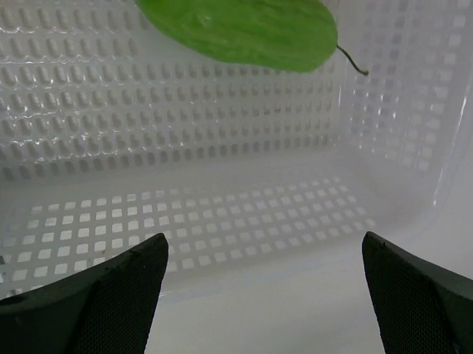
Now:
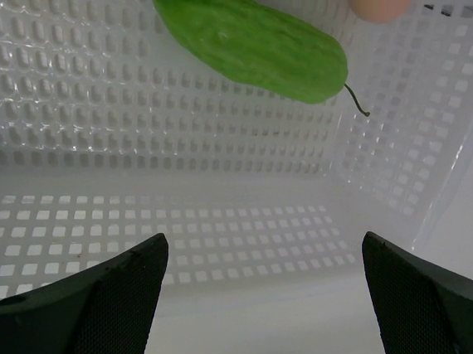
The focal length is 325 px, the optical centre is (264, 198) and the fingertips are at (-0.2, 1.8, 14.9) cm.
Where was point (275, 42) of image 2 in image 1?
[255, 13]
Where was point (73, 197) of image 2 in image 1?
[93, 200]
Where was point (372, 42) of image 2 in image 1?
out of view
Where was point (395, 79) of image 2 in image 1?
[390, 31]
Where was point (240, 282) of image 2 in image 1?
[259, 258]
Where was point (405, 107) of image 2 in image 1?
[404, 58]
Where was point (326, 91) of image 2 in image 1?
[317, 56]
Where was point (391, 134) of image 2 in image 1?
[394, 89]
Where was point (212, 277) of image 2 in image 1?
[231, 257]
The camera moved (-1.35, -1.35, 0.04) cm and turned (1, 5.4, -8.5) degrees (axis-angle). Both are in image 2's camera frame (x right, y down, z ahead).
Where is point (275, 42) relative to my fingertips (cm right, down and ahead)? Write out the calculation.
In image 1: (255, 13)
Lens distortion: small
With the camera's turn undone = (255, 13) rotated by (-1, -5.4, 8.5) degrees = (251, 18)
Parallax in x = 251 - 275 = -24 px
Pixels from centre = 251 - 264 = -13 px
Depth = (focal length · move right - pixels from centre · move ahead) / parallax = (325 · (-1.35) - (-13) · 0.04) / (-24) = (-438.75 - (-0.52)) / (-24) = -438.23 / (-24) = 18.3 cm
Right of the camera = (x - centre x) · depth / focal length = (275 - 264) · 18.3 / 325 = 0.6 cm
Down from the camera = (y - centre y) · depth / focal length = (42 - 198) · 18.3 / 325 = -8.8 cm
Offset = (right, down, depth) - fingertips = (0.6, -8.8, 18.3) - (-0.2, 1.8, 14.9) = (0.8, -10.6, 3.4) cm
Is that point where the fingertips would close? no
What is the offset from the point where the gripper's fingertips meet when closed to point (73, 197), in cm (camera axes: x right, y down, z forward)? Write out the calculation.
In image 1: (93, 200)
Lens distortion: small
With the camera's turn undone = (93, 200) rotated by (-1, -5.4, 8.5) degrees = (53, 177)
Parallax in x = 53 - 73 = -20 px
Pixels from centre = 53 - 264 = -211 px
Depth = (focal length · move right - pixels from centre · move ahead) / parallax = (325 · (-1.35) - (-211) · 0.04) / (-20) = (-438.75 - (-8.44)) / (-20) = -430.31 / (-20) = 21.5 cm
Right of the camera = (x - centre x) · depth / focal length = (73 - 264) · 21.5 / 325 = -12.6 cm
Down from the camera = (y - centre y) · depth / focal length = (197 - 198) · 21.5 / 325 = -0.1 cm
Offset = (right, down, depth) - fingertips = (-12.6, -0.1, 21.5) - (-0.2, 1.8, 14.9) = (-12.4, -1.9, 6.6) cm
Is that point where the fingertips would close? no
